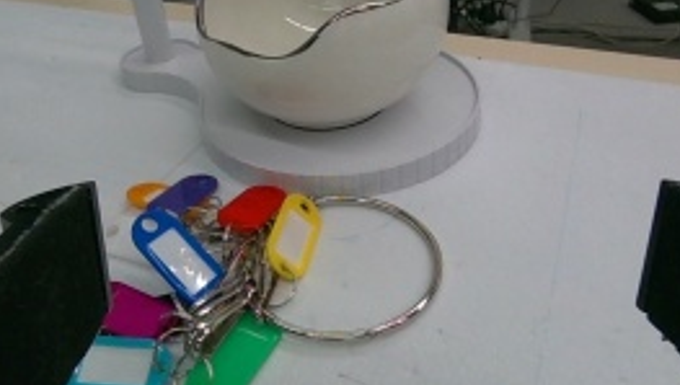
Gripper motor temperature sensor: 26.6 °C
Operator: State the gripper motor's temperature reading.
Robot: 26.6 °C
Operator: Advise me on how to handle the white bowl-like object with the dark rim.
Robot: Grip it gently and keep it steady, as it looks like it could chip or break.
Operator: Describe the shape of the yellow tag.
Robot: It is a flat, elongated tag with rounded ends and a hole at one end.
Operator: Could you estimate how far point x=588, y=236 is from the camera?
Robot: 257 millimeters
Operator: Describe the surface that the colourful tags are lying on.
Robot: They are lying on a flat, white tabletop.
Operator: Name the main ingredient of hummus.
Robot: Chickpeas
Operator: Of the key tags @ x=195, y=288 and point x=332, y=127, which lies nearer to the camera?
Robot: The key tags @ x=195, y=288
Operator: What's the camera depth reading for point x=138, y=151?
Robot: 327 millimeters
